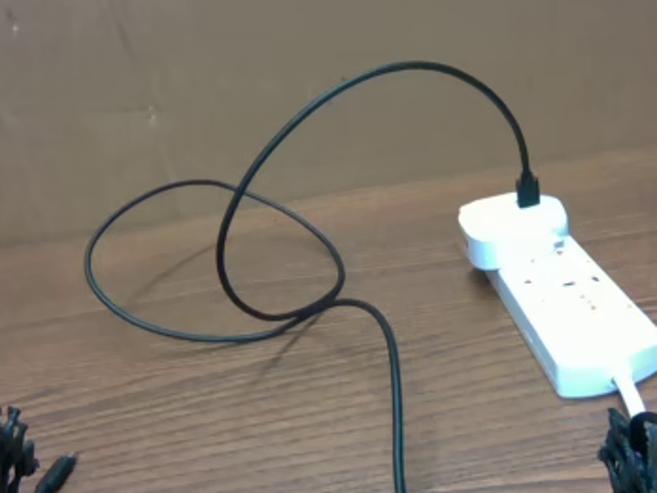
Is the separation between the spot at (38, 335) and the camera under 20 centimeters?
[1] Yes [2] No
2
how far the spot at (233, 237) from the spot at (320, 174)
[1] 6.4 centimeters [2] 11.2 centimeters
2
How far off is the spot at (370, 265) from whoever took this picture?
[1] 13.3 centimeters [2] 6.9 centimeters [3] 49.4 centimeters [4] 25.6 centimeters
3
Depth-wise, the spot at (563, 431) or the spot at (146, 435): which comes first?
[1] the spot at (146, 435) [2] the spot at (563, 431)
2
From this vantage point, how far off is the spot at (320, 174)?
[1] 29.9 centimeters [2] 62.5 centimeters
2
